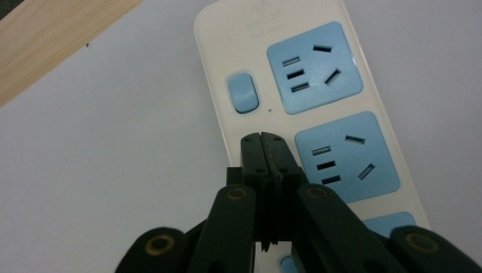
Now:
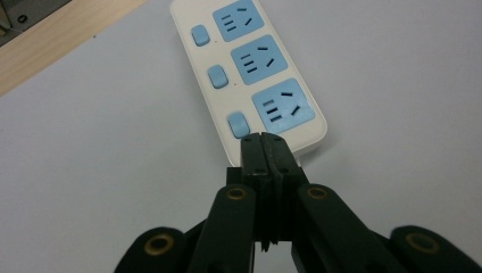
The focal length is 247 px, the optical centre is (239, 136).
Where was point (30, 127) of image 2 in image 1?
[15, 174]
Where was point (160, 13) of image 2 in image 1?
[181, 13]
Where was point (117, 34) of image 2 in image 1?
[118, 45]
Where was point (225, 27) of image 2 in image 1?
[288, 83]
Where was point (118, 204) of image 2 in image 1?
out of view
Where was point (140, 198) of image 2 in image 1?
out of view
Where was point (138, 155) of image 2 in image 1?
hidden
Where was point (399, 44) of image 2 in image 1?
out of view
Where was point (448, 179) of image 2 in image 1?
out of view
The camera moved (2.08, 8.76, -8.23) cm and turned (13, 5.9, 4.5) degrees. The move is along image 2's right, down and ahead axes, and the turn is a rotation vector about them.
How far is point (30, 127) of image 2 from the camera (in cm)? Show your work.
In image 1: (15, 174)
Lens distortion: small
With the camera's turn undone = (15, 174) rotated by (-13, -5.9, -4.5) degrees = (-51, 265)
Shift in y = 265 - 127 = 138 px
Pixels from centre = 265 - 136 = 129 px
Depth = (focal length * move down - pixels from centre * move ahead) / shift = (247 * 8.76 - 129 * (-8.23)) / 138 = (2163.72 - (-1061.67)) / 138 = 3225.39 / 138 = 23.4 cm
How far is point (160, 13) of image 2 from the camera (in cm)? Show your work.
In image 1: (181, 13)
Lens distortion: small
With the camera's turn undone = (181, 13) rotated by (-13, -5.9, -4.5) degrees = (152, 80)
Shift in y = 80 - 13 = 67 px
Pixels from centre = 80 - 136 = -56 px
Depth = (focal length * move down - pixels from centre * move ahead) / shift = (247 * 8.76 - (-56) * (-8.23)) / 67 = (2163.72 - 460.88) / 67 = 1702.84 / 67 = 25.4 cm
